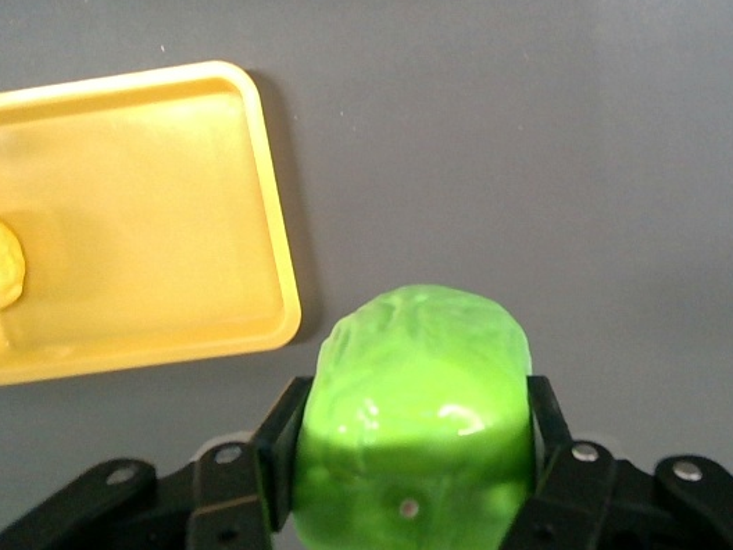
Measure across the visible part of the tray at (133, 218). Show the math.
True size ≈ 26.7 cm
Edges: (113, 77), (151, 364)
Size in the image = √((151 - 113)² + (364 - 77)²) = 290 px
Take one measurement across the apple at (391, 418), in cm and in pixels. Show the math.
True size ≈ 5.7 cm
Edges: (303, 418), (529, 418)
Size in the image = 529 - 303 = 226 px
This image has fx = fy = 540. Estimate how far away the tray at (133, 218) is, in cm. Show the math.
Distance from the camera = focal length × true size / size in the image = 540 × 26.7 / 290 = 49.7 cm
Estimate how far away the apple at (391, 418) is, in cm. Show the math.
Distance from the camera = focal length × true size / size in the image = 540 × 5.7 / 226 = 13.6 cm
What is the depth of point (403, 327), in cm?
14.7
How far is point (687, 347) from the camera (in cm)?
53.3
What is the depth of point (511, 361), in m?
0.15
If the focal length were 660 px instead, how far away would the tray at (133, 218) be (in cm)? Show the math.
Distance from the camera = focal length × true size / size in the image = 660 × 26.7 / 290 = 60.8 cm
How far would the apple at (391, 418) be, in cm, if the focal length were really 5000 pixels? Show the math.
Distance from the camera = focal length × true size / size in the image = 5000 × 5.7 / 226 = 126.1 cm
